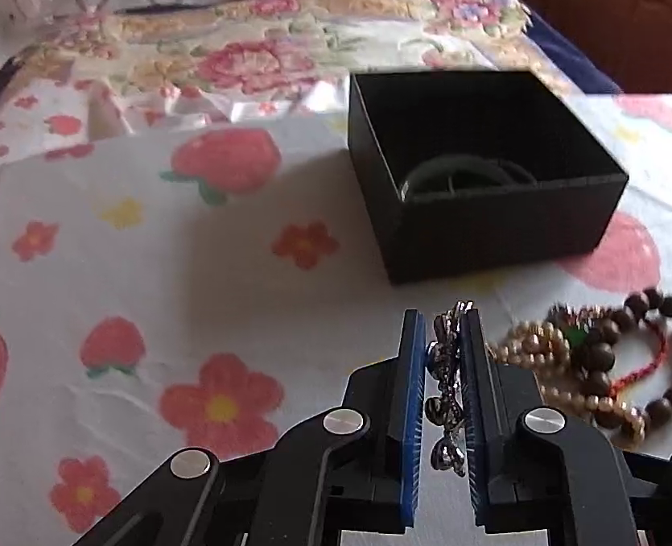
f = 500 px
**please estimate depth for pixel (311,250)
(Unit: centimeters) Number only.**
26.8

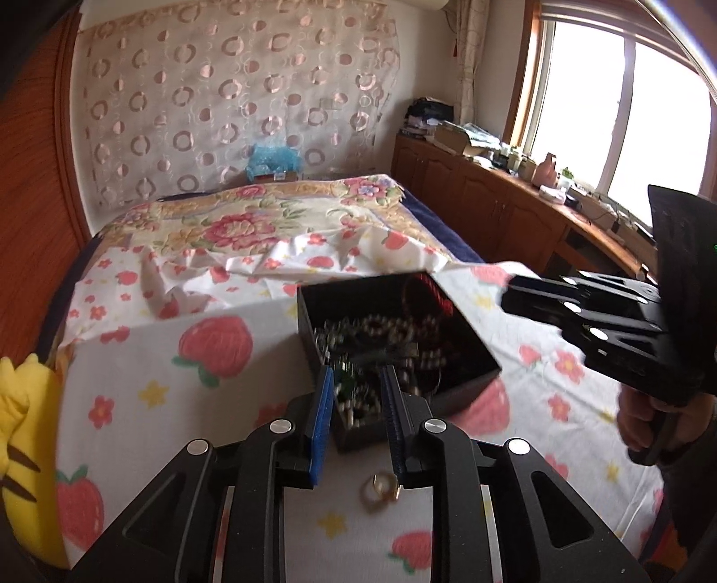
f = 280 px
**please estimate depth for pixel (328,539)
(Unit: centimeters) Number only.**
13.3

